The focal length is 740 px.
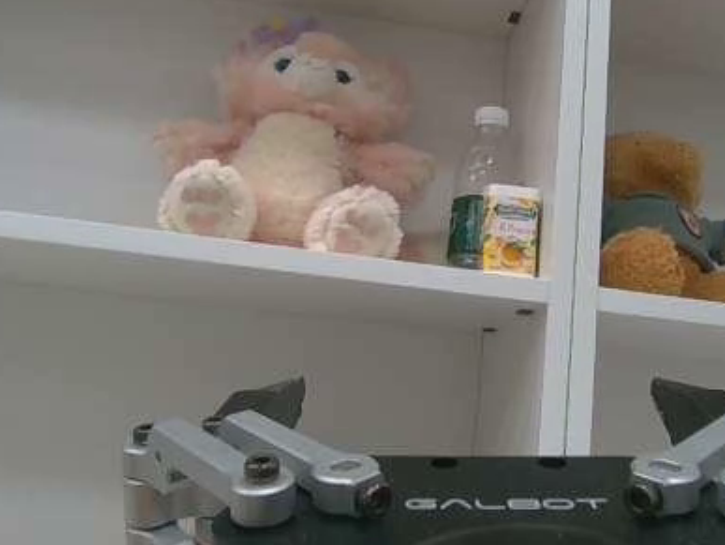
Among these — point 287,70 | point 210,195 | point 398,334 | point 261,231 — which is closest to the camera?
point 210,195

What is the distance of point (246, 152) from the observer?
653mm

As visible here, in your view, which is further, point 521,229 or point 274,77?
point 274,77

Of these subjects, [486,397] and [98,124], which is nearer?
[486,397]

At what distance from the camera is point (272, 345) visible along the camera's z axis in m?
0.755

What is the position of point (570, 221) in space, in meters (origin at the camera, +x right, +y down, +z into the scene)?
(0.157, -0.038, 0.543)

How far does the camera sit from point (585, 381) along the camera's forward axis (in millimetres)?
521

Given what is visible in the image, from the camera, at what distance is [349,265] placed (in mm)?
528

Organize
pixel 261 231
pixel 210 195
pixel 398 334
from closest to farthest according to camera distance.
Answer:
pixel 210 195
pixel 261 231
pixel 398 334

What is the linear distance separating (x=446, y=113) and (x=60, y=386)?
478 millimetres

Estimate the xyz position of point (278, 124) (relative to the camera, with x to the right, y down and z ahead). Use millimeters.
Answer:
(-75, -134, 665)

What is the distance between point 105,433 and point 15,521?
10.5 cm

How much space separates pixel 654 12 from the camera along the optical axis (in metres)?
0.721

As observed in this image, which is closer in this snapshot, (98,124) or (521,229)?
(521,229)

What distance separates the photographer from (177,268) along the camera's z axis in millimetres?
564

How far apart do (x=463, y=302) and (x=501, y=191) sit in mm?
93

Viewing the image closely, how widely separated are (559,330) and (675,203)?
0.805 ft

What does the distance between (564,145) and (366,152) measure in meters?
0.199

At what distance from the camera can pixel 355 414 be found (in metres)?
0.747

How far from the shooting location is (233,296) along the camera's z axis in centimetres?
67.9

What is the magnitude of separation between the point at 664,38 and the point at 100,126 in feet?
2.013

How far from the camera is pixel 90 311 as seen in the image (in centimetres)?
75.3

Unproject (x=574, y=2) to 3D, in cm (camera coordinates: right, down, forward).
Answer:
(17.3, -22.2, 57.6)
